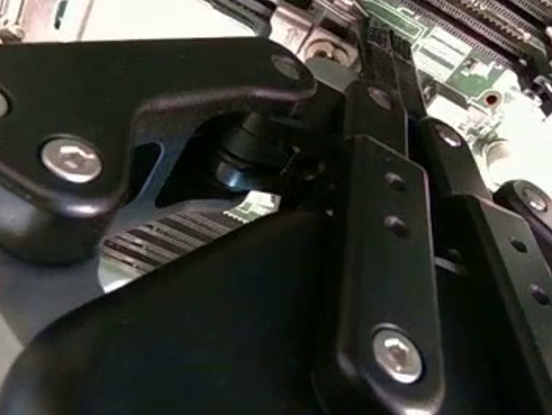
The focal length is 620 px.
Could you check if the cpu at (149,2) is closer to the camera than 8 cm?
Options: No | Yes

No

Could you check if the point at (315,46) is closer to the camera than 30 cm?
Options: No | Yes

Yes

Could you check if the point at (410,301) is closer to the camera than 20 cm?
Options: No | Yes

Yes

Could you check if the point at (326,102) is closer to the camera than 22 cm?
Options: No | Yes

Yes

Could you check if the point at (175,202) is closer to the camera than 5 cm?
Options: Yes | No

No

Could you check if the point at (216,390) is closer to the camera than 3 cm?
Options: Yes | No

No

